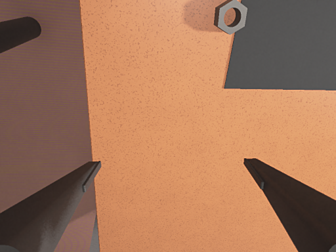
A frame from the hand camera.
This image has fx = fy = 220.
Lining the jaws up with the nut at pixel [237, 20] requires a translation of 0.094 m to the right and 0.114 m up.
The approach depth from the fingertips to the nut at pixel [237, 20] is about 0.212 m.
